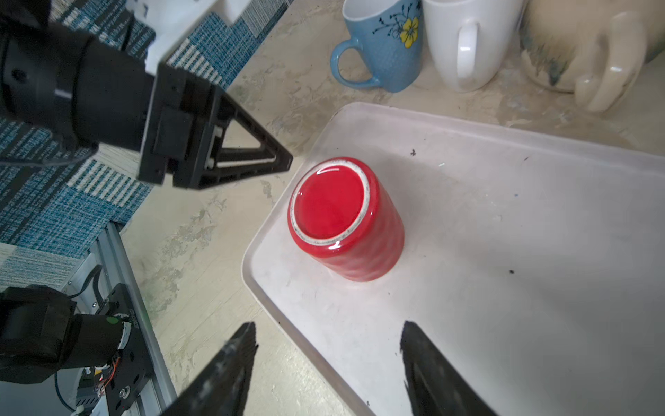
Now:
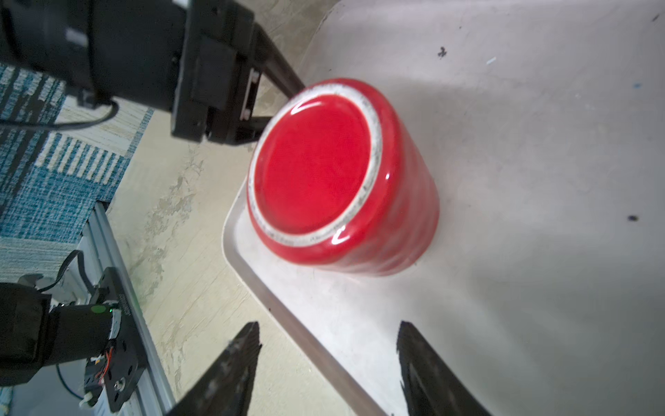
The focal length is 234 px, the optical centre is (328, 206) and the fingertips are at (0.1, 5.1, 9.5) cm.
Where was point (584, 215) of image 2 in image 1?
[486, 267]
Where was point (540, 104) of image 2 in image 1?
[467, 197]
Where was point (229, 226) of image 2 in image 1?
[248, 255]
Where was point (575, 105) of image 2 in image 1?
[485, 201]
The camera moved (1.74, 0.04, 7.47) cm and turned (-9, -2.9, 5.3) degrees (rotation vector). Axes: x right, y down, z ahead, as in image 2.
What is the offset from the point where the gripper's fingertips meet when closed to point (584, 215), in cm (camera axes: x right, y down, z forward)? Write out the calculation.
Match in image 1: (486, 267)
Lens distortion: small
Without the rotation = (486, 267) rotated by (9, 2.9, -5.3) degrees = (503, 215)
Disparity in x = 503 − 584 = -81 px
Pixels from centre = 503 − 328 = 175 px
Depth = (focal length × move right − pixels from centre × move ahead) ÷ disparity = (234 × 1.74 − 175 × 7.47) ÷ (-81) = (407.16 − 1307.25) ÷ (-81) = -900.09 ÷ (-81) = 11.1 cm
Right of the camera = (x − centre x) × depth ÷ focal length = (584 − 328) × 11.1 ÷ 234 = 12.1 cm
Down from the camera = (y − centre y) × depth ÷ focal length = (215 − 206) × 11.1 ÷ 234 = 0.4 cm
From the fingertips = (right, down, depth) − fingertips = (12.1, 0.4, 11.1) − (0.1, 5.1, 9.5) = (12.0, -4.7, 1.6) cm
Between the fingers? no
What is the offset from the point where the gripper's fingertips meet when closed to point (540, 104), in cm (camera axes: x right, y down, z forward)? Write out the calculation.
Match in image 1: (467, 197)
Lens distortion: small
Without the rotation = (467, 197) rotated by (9, 2.9, -5.3) degrees = (484, 145)
Disparity in x = 484 − 540 = -56 px
Pixels from centre = 484 − 328 = 156 px
Depth = (focal length × move right − pixels from centre × move ahead) ÷ disparity = (234 × 1.74 − 156 × 7.47) ÷ (-56) = (407.16 − 1165.32) ÷ (-56) = -758.16 ÷ (-56) = 13.5 cm
Right of the camera ≈ 12.3 cm
Down from the camera ≈ -5.5 cm
From the fingertips = (right, down, depth) − fingertips = (12.3, -5.5, 13.5) − (0.1, 5.1, 9.5) = (12.2, -10.6, 4.0) cm
Between the fingers? no
